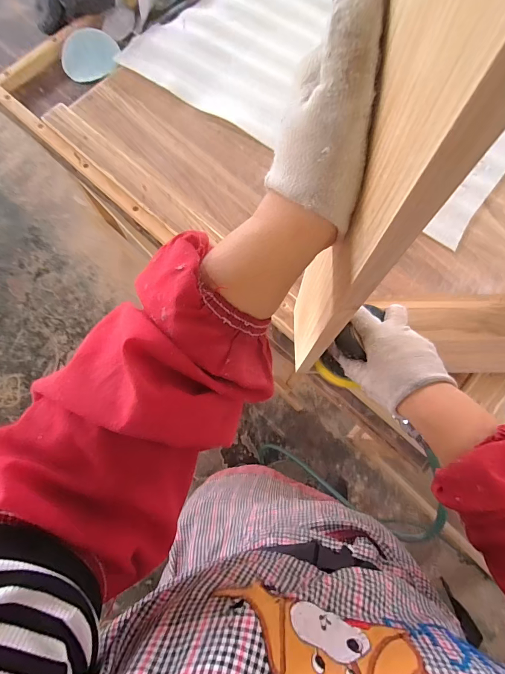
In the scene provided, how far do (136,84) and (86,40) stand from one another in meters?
0.173

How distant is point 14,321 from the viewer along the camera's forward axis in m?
1.472

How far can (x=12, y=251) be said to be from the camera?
1507mm

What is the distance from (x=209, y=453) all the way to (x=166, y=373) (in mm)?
1189

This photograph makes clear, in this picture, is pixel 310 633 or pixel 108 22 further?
pixel 108 22

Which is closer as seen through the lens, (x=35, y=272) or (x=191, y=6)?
(x=191, y=6)

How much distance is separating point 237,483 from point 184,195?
518 millimetres

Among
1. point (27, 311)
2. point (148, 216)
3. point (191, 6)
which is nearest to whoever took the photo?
point (148, 216)

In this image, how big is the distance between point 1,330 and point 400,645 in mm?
1726

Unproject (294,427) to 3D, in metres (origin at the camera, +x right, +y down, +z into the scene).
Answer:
(0.163, 0.350, 1.352)

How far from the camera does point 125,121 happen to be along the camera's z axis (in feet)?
2.161

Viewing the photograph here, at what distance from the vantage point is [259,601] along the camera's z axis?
0.199 m

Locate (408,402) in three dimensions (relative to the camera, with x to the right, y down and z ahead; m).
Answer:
(0.155, 0.065, 0.346)

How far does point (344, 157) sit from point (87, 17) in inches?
35.29

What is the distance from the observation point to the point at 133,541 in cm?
20.8

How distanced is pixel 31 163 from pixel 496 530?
85.39 inches

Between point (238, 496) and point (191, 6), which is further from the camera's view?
point (191, 6)

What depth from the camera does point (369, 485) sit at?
1.326 meters

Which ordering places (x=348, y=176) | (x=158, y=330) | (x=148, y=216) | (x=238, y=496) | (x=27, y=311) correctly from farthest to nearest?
(x=27, y=311) > (x=148, y=216) > (x=238, y=496) > (x=158, y=330) > (x=348, y=176)

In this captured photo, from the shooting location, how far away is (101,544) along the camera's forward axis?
197 millimetres

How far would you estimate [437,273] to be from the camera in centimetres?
57.5

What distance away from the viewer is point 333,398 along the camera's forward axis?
21.50 inches

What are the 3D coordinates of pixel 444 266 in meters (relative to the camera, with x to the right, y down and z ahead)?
(0.318, -0.116, 0.577)
